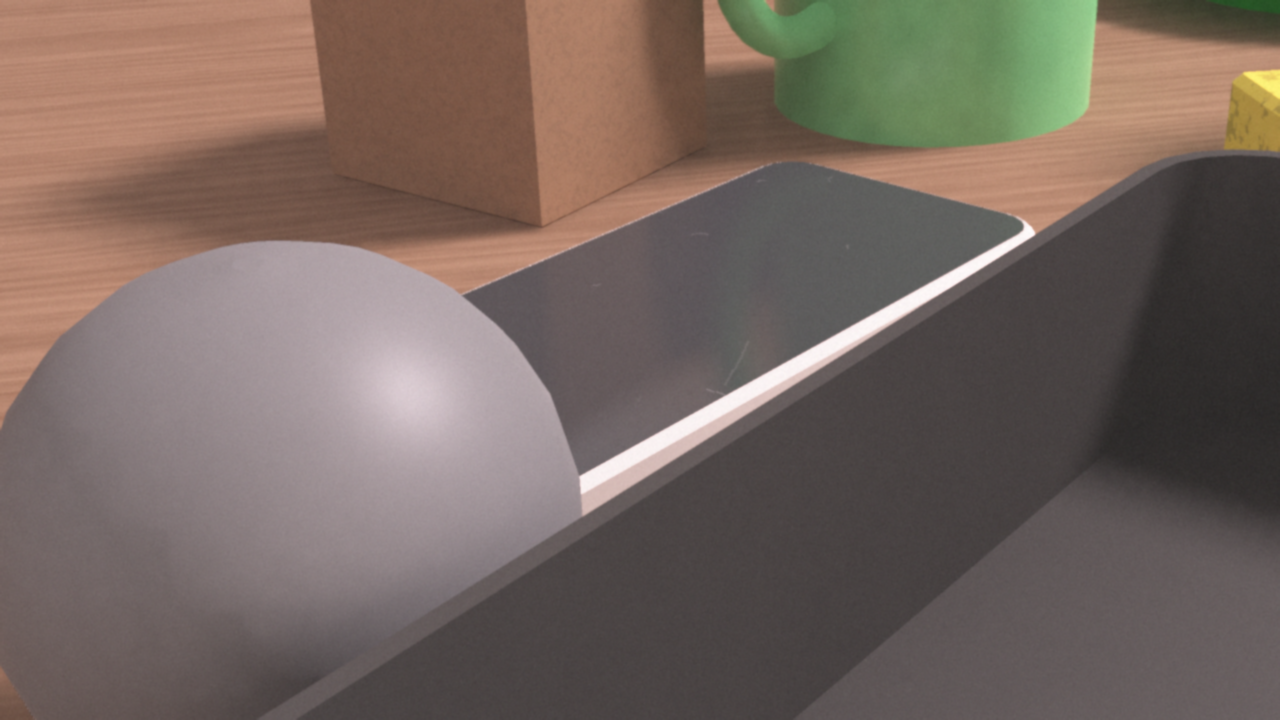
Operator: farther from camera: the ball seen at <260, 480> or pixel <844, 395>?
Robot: pixel <844, 395>
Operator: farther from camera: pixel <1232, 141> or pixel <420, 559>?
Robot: pixel <1232, 141>
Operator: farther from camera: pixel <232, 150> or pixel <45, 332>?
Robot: pixel <232, 150>
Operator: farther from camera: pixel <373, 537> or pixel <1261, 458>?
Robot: pixel <1261, 458>
